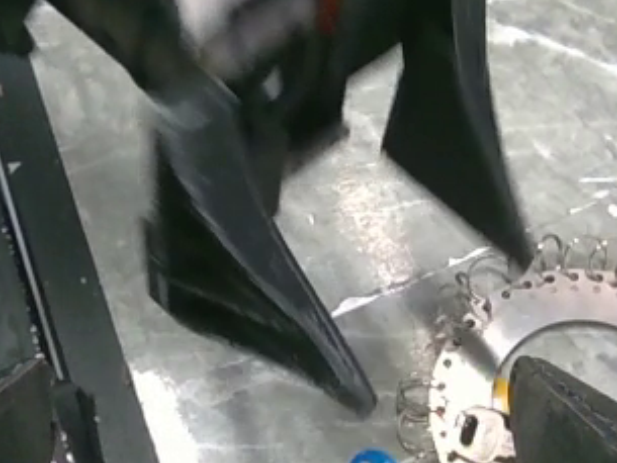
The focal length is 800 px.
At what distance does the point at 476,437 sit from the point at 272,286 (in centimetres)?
17.0

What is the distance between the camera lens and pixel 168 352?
39.6cm

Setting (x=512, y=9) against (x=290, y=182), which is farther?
(x=512, y=9)

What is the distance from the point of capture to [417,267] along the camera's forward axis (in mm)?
398

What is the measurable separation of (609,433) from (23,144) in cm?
42.7

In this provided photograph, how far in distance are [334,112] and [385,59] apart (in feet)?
0.089

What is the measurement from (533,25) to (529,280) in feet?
0.515

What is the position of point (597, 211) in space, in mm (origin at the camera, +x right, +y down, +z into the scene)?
(145, -10, 399)

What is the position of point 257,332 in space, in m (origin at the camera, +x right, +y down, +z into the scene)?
(-0.017, 0.034, 0.265)

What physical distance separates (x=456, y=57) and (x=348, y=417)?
17.8 centimetres

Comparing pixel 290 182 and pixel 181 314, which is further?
pixel 290 182

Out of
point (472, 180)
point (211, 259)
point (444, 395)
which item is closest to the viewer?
point (211, 259)

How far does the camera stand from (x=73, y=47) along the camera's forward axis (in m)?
0.495

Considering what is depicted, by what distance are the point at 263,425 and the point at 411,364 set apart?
0.248 feet

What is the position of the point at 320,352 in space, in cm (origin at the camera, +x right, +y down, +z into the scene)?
(0.4, 3.7, 24.3)

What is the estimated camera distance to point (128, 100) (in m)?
0.471

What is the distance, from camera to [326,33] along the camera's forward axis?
0.252 meters

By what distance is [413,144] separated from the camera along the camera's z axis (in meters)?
0.311

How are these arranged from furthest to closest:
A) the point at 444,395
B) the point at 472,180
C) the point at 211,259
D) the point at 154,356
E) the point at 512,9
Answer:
the point at 512,9 → the point at 154,356 → the point at 444,395 → the point at 472,180 → the point at 211,259

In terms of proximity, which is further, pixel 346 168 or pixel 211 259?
pixel 346 168

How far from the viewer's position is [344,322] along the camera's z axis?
391 millimetres

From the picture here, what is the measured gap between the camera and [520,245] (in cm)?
29.5

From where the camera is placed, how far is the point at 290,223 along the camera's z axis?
41.9cm
